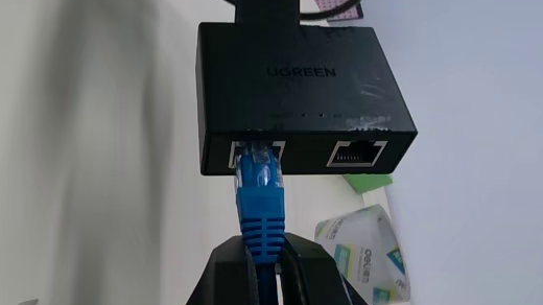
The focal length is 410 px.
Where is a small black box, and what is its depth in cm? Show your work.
Location: (313, 91)
Opposite edges: (198, 99), (402, 97)
Span in the image = sqrt((402 - 198)**2 + (99 - 97)**2) = 204 px
True span ~ 5.4 cm
Distance from the camera = focal length * true span / span in the image = 410 * 5.4 / 204 = 10.9 cm
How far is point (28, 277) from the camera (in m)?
0.141
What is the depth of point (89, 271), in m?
0.164
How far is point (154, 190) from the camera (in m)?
0.214
